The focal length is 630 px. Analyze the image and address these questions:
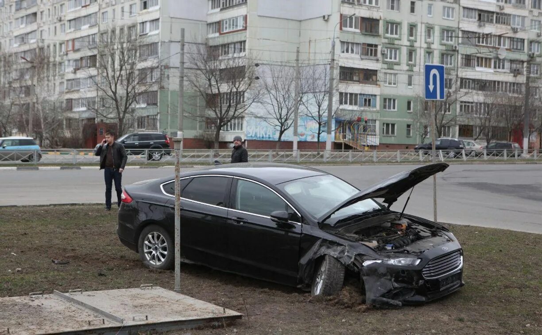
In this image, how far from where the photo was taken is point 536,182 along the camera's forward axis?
2559 cm

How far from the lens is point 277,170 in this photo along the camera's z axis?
26.2 feet

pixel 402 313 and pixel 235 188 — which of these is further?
pixel 235 188

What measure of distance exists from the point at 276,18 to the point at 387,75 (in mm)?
13320

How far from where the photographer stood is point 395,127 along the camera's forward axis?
66.5m

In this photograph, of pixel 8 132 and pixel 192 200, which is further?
pixel 8 132

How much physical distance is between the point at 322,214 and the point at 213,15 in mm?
58342

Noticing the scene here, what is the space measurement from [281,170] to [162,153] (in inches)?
1191

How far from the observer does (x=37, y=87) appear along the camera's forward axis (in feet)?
229

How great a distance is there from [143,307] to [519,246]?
21.4 ft

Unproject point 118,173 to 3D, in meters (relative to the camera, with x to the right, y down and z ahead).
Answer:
(-3.28, 0.13, 13.53)

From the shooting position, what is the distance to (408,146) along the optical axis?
6738 centimetres

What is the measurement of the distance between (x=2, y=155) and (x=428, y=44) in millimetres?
46941

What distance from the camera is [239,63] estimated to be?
56125 millimetres

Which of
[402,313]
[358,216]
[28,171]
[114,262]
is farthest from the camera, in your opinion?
[28,171]

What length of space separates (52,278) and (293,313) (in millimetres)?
3050

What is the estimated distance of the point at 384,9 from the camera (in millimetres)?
63500

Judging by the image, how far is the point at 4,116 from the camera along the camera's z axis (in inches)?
2500

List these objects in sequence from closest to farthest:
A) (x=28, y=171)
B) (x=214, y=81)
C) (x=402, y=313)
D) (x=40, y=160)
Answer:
(x=402, y=313) → (x=28, y=171) → (x=40, y=160) → (x=214, y=81)

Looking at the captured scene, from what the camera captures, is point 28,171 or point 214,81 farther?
point 214,81

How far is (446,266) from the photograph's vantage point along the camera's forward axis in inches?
266

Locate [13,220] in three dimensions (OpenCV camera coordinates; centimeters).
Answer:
(-491, 100, 1200)

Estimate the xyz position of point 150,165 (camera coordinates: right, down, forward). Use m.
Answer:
(-6.55, -0.08, 34.09)
